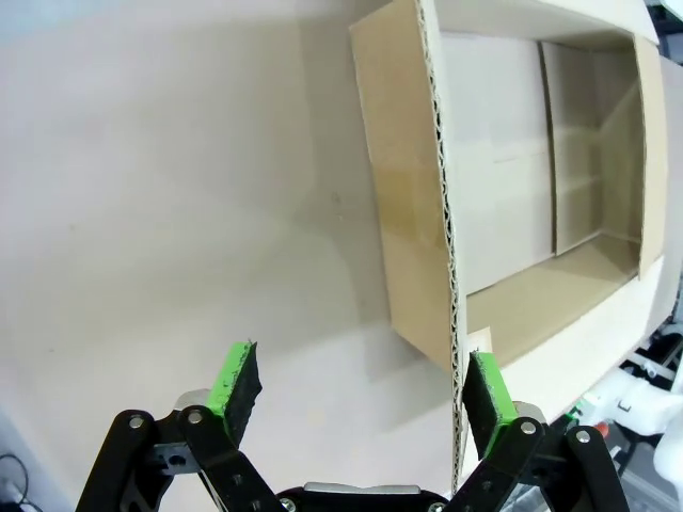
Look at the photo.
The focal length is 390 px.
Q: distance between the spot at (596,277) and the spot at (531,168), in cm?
13.5
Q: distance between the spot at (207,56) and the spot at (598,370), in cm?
47.0
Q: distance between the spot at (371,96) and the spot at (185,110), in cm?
13.2
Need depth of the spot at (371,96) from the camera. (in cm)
26.2
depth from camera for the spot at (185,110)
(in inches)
9.2
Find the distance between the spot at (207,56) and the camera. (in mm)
230
